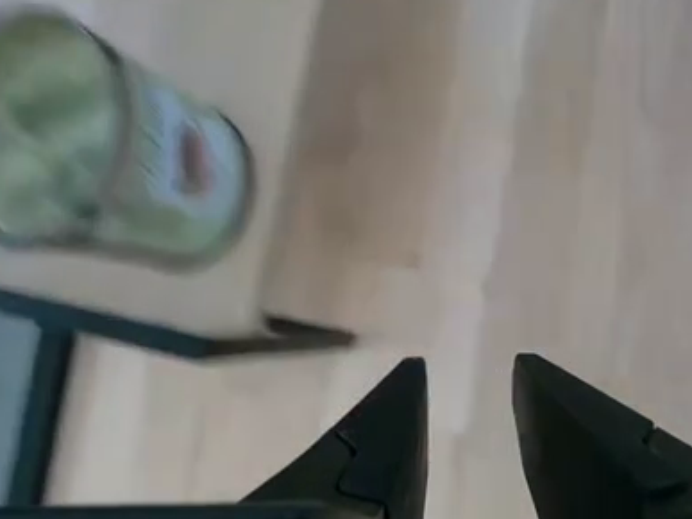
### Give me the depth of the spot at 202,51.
11.1 inches

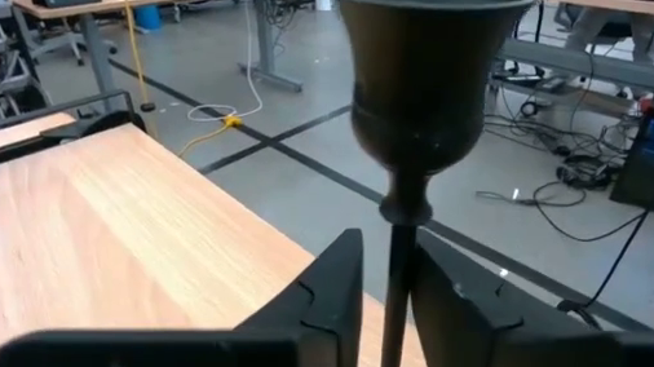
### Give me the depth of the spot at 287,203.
77.5 inches

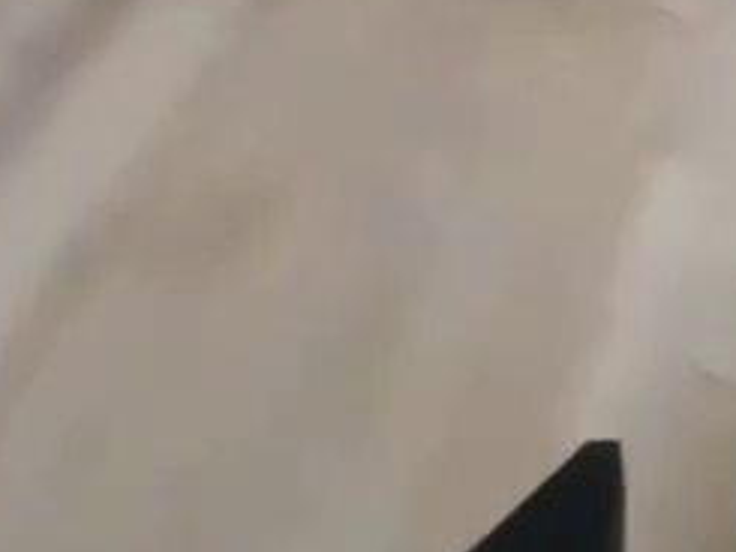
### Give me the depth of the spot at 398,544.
14.1 inches

